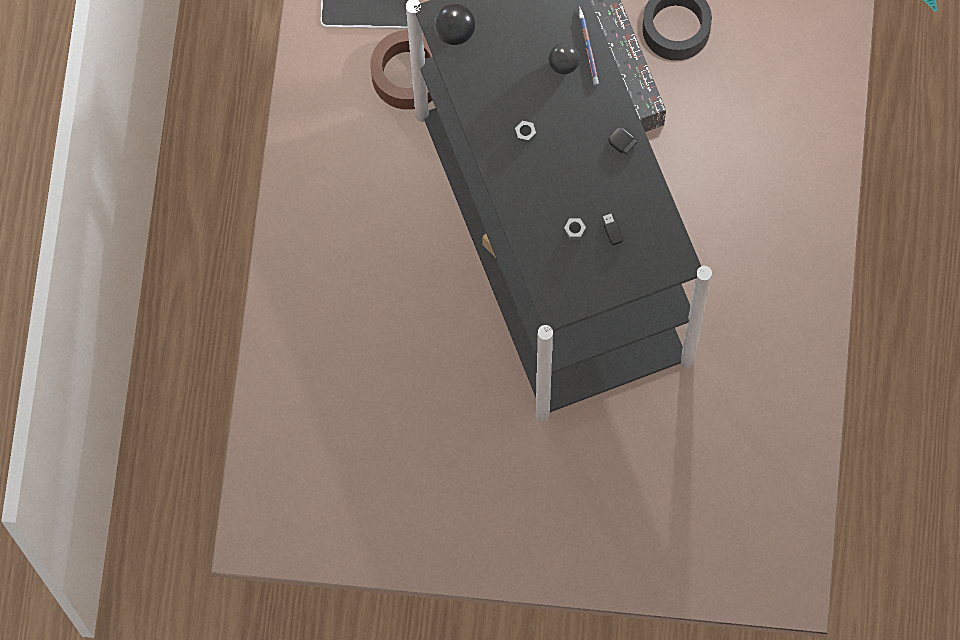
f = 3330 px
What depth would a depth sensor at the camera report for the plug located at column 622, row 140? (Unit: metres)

4.58 m.

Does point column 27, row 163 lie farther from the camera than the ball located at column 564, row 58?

Yes.

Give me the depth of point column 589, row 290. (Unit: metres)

4.53 m.

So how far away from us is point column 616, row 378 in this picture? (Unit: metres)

4.97 m.

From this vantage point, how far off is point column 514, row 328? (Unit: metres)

4.99 m.

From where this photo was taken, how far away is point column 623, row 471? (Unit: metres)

4.94 m.

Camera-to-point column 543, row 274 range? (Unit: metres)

4.54 m.

